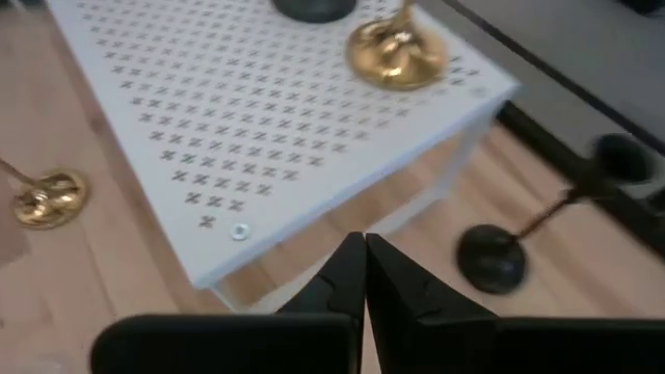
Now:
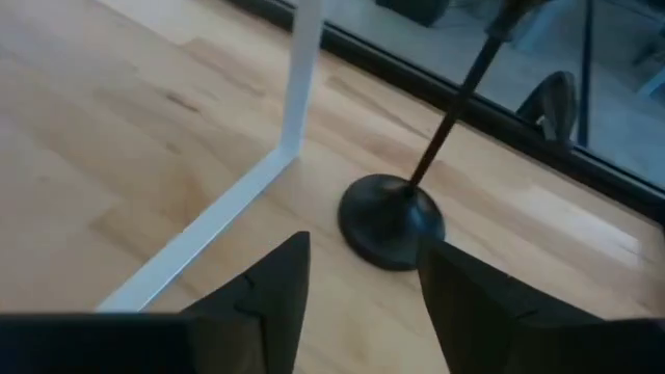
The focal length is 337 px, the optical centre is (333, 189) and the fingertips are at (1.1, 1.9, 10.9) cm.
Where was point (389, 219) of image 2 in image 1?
[488, 260]
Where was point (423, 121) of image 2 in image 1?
[547, 188]
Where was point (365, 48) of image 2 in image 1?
[524, 120]
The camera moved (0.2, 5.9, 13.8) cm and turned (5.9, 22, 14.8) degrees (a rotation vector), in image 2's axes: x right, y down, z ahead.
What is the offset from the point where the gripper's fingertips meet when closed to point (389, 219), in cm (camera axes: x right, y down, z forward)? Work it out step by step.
Same point in image 1: (488, 260)
Lens distortion: small
With the camera's turn undone = (488, 260) rotated by (-5.9, -22, -14.8) degrees = (368, 265)
Disparity in y = 265 - 219 = 46 px
Pixels from centre = 265 - 189 = 76 px
Depth = (focal length * move down - pixels from centre * move ahead) / disparity = (337 * 5.9 - 76 * 13.8) / 46 = (1988.3 - 1048.8) / 46 = 939.5 / 46 = 20.4 cm
Right of the camera = (x - centre x) * depth / focal length = (389 - 333) * 20.4 / 337 = 3.4 cm
Down from the camera = (y - centre y) * depth / focal length = (219 - 189) * 20.4 / 337 = 1.8 cm
From the fingertips = (right, down, depth) - fingertips = (3.4, 1.8, 20.4) - (1.1, 1.9, 10.9) = (2.3, -0.1, 9.5) cm
Would closing now pinch that exact spot? no
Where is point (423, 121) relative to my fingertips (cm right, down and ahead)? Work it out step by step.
Same point in image 1: (547, 188)
Lens distortion: small
With the camera's turn undone = (547, 188) rotated by (-5.9, -22, -14.8) degrees = (394, 189)
Disparity in y = 189 - 121 = 68 px
Pixels from centre = 189 - 189 = 0 px
Depth = (focal length * move down - pixels from centre * move ahead) / disparity = (337 * 5.9 - 0 * 13.8) / 68 = (1988.3 - 0) / 68 = 1988.3 / 68 = 29.2 cm
Right of the camera = (x - centre x) * depth / focal length = (423 - 333) * 29.2 / 337 = 7.8 cm
Down from the camera = (y - centre y) * depth / focal length = (121 - 189) * 29.2 / 337 = -5.9 cm
From the fingertips = (right, down, depth) - fingertips = (7.8, -5.9, 29.2) - (1.1, 1.9, 10.9) = (6.7, -7.8, 18.3) cm
Would closing now pinch that exact spot? no
